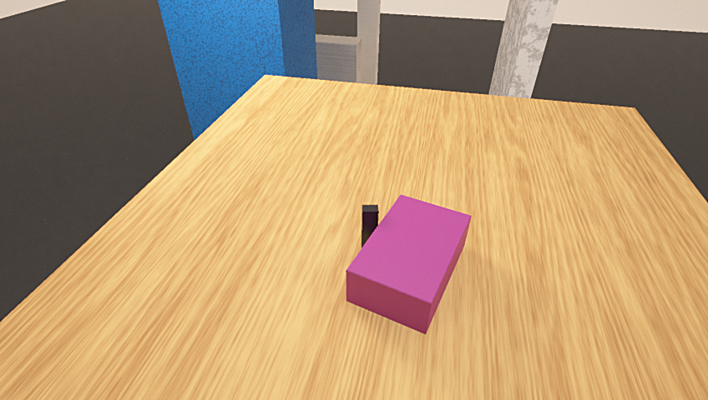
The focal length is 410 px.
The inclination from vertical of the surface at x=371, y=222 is 0°.
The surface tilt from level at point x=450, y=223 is 0°.
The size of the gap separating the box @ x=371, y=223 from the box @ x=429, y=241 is 0.4 cm.
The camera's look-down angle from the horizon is 38°.
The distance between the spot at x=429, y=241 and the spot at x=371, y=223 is 6.4 cm.
